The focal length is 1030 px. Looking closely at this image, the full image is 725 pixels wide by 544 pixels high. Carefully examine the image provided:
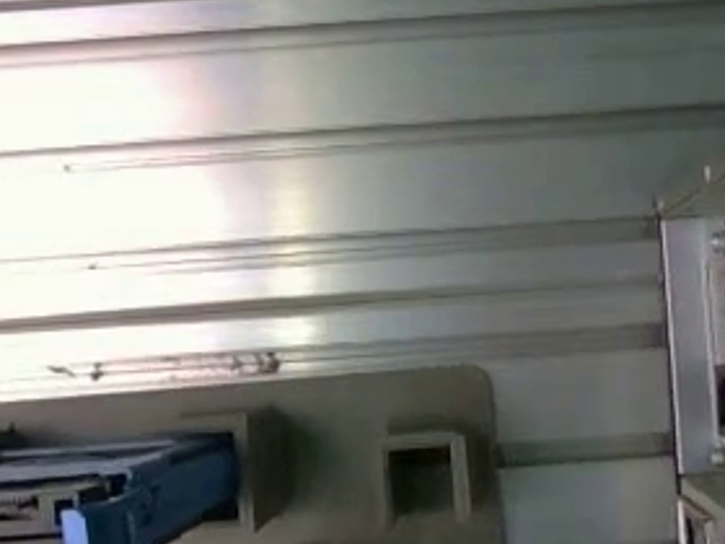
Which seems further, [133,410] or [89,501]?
[133,410]

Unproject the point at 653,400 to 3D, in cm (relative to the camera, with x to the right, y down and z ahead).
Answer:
(10.6, 4.7, 36.4)

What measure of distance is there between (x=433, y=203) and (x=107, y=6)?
0.465 feet

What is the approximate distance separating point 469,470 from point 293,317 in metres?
0.085

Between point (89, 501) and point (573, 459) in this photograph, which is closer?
point (89, 501)

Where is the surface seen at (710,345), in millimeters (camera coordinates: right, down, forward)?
(122, 26, 348)

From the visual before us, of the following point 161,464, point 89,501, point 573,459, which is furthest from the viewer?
point 573,459

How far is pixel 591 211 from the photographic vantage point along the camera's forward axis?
37.1 centimetres

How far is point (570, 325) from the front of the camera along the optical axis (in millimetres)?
370

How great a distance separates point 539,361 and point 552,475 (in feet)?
0.137

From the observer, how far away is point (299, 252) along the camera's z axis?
38.3 centimetres

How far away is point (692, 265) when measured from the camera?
1.158 ft

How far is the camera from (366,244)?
38.0cm

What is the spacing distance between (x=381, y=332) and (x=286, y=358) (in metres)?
0.036

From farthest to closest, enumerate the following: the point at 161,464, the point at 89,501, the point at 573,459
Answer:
the point at 573,459 → the point at 161,464 → the point at 89,501

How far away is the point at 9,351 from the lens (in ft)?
1.286

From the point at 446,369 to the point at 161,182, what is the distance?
125 mm

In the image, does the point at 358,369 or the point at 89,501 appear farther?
the point at 358,369

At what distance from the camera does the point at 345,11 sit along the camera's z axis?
385 millimetres

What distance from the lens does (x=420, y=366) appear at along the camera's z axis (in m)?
0.375

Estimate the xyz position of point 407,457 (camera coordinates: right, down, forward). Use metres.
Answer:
(0.016, 0.063, 0.348)

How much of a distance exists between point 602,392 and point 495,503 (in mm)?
56

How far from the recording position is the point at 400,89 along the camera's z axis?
1.252 ft
